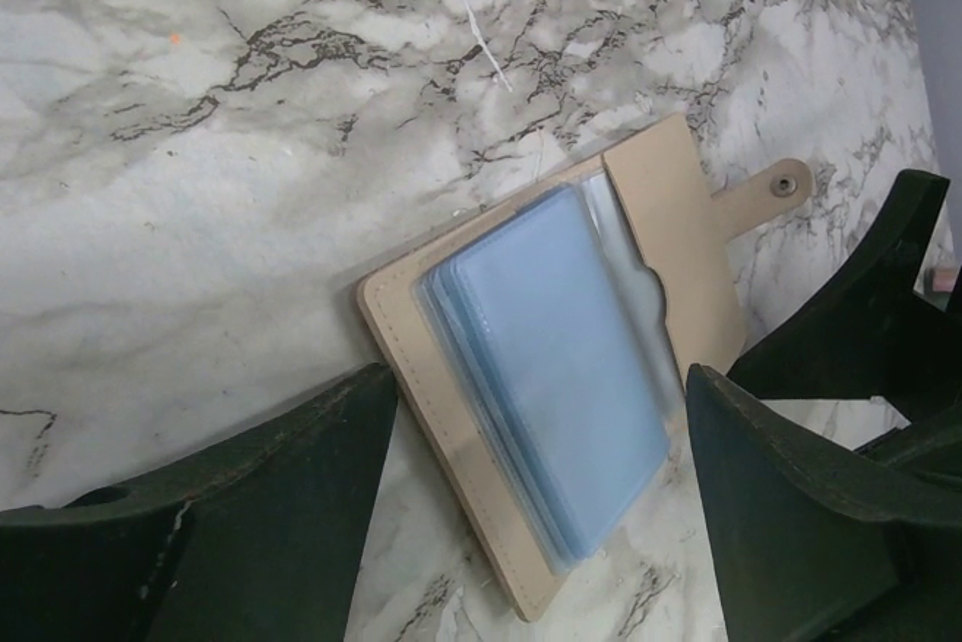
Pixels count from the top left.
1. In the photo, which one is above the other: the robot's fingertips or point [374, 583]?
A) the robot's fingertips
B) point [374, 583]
A
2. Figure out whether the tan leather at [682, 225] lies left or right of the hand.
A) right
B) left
A
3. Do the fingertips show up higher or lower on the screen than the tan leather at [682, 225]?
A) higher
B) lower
B
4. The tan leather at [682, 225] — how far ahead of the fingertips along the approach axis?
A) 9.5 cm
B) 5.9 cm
A
